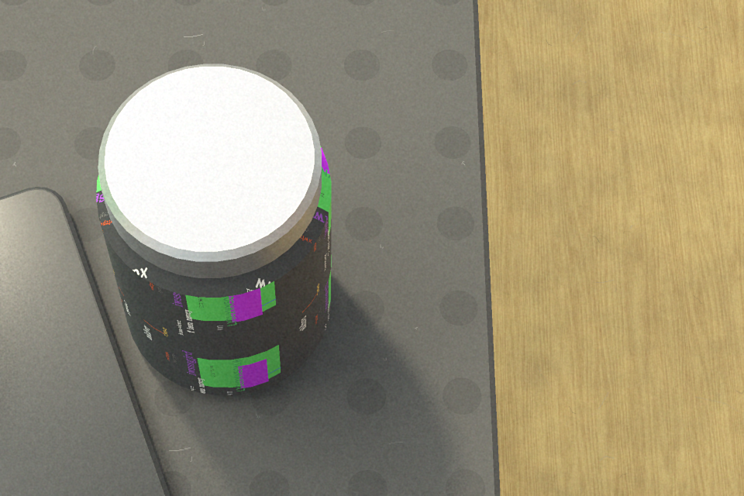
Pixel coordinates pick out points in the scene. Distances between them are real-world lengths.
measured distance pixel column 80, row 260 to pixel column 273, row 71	9.7 centimeters
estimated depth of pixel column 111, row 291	57.9 centimeters
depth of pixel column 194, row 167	48.1 centimeters
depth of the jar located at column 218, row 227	47.4 centimeters
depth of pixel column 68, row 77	61.2 centimeters
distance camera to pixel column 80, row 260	57.4 centimeters
